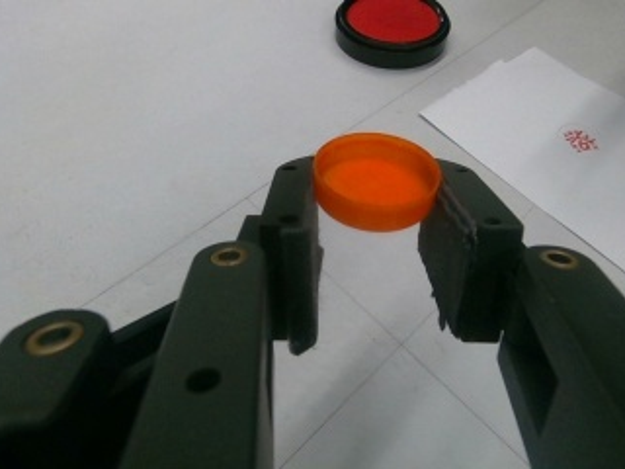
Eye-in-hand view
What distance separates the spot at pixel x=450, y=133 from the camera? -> 21.2cm, roughly.
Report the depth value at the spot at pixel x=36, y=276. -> Maybe 17.2cm.
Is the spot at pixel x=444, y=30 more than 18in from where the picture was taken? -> No.
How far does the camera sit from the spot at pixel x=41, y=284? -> Roughly 17.0cm from the viewpoint.
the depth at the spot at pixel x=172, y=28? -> 26.7cm from the camera.
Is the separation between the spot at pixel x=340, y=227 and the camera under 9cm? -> No.
